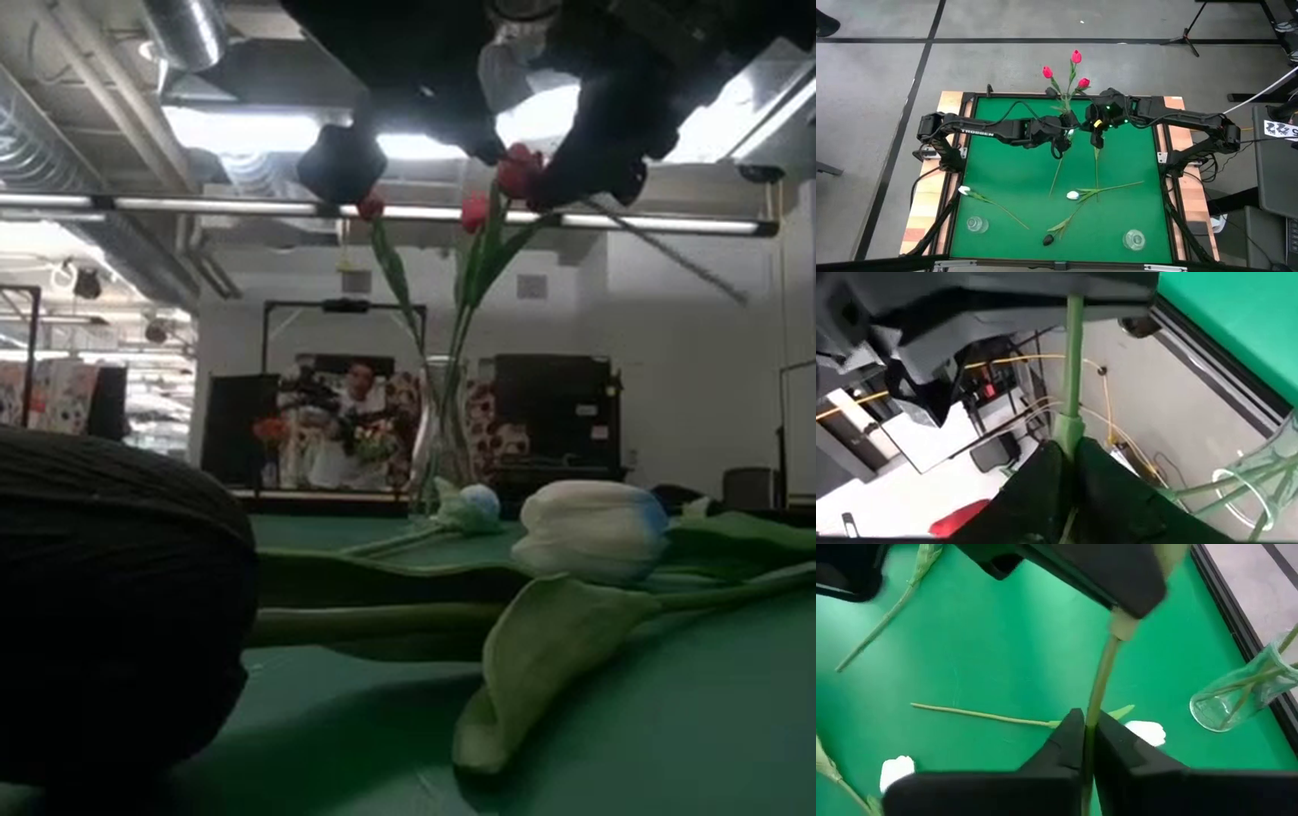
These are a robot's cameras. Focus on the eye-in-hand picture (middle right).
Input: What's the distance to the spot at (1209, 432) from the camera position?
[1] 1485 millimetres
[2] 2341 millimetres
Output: 2
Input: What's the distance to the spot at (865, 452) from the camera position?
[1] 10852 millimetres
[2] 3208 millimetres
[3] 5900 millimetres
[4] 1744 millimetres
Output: 3
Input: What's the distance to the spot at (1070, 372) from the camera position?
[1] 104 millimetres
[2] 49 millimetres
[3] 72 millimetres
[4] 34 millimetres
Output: 1
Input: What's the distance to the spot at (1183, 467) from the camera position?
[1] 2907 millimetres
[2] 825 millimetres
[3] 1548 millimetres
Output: 1
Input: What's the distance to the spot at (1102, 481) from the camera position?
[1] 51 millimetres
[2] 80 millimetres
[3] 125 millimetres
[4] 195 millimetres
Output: 2
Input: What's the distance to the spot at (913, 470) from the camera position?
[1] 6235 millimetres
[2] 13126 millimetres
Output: 1
